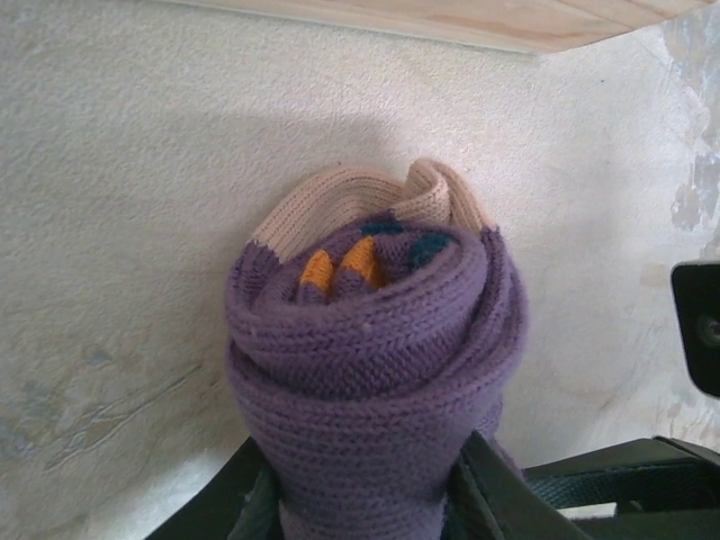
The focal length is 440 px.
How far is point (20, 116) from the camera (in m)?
0.073
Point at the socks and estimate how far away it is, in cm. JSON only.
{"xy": [371, 349], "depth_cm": 6.7}
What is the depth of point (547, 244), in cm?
16.3
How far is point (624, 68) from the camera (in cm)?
17.9
